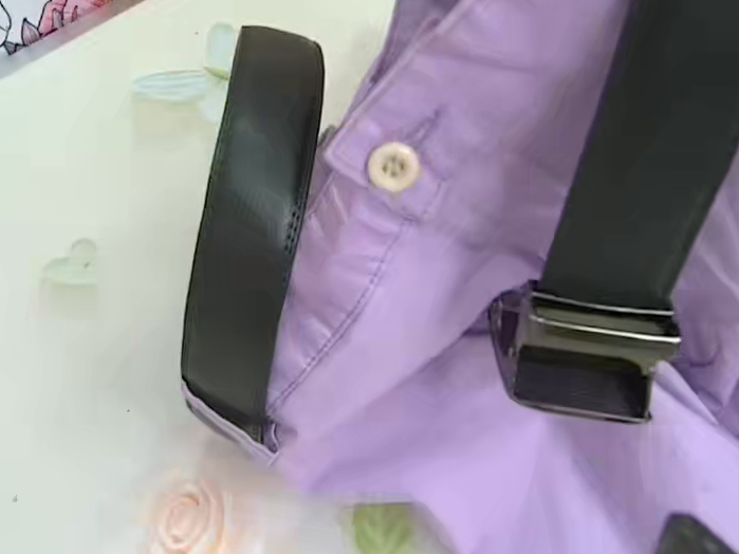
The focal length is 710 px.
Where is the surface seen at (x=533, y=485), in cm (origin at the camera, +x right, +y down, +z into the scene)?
(5.6, 6.6, 27.1)

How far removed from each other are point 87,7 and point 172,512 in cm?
42.1

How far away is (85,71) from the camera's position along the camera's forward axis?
0.515m

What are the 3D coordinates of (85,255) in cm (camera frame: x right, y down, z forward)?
(-17.5, -1.4, 42.6)

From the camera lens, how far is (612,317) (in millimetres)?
176

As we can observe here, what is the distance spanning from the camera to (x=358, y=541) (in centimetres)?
35.7

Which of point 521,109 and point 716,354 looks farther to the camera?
point 716,354

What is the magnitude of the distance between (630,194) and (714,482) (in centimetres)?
13.3

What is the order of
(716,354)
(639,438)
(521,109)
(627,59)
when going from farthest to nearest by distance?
(639,438) > (716,354) > (521,109) > (627,59)

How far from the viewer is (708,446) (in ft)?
0.820

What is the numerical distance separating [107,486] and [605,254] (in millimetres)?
279

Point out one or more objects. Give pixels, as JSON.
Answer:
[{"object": "buckle", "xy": [585, 358]}]

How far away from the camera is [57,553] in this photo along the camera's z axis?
1.099 ft

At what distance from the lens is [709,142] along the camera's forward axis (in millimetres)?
149

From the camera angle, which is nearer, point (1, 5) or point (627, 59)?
point (627, 59)

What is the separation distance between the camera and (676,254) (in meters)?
0.165

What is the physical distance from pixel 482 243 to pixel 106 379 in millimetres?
263

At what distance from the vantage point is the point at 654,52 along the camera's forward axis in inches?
5.52
